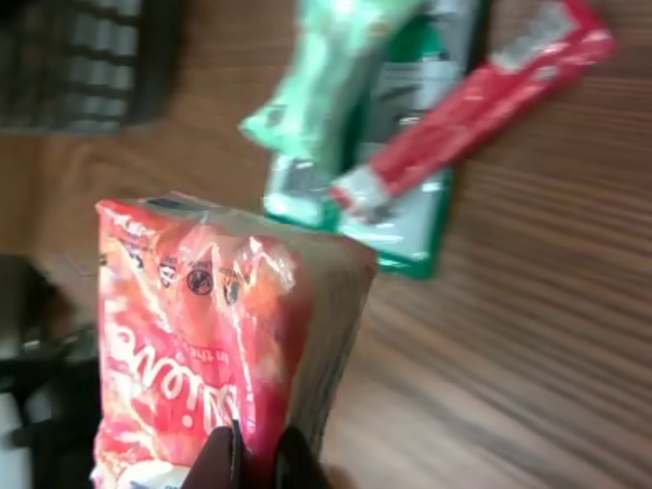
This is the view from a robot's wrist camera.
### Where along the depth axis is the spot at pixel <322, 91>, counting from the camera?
Maybe 30.4 centimeters.

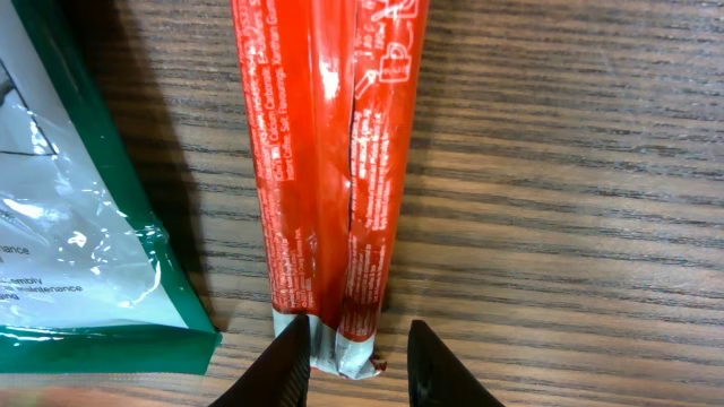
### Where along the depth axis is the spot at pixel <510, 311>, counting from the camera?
Maybe 9.5 centimeters.

